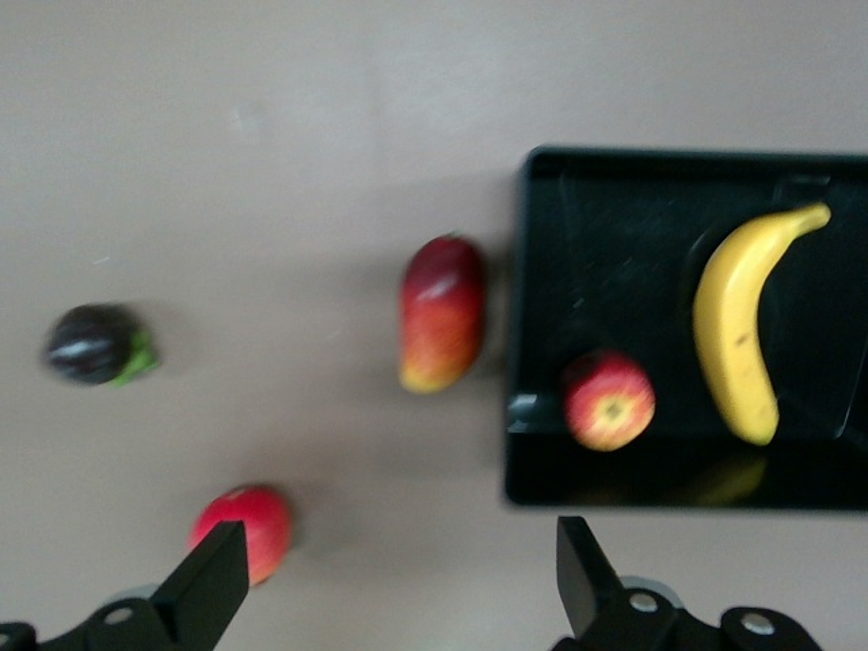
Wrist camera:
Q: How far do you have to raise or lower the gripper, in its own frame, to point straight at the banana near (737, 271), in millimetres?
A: It's 86 mm up.
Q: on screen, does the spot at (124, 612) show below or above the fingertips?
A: In the photo, the spot at (124, 612) is below the fingertips.
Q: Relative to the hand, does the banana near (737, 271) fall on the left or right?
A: I'm going with right.
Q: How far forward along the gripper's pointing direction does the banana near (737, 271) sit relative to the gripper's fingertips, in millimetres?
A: 225 mm in the pointing direction.
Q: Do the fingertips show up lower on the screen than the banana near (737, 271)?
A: Yes.
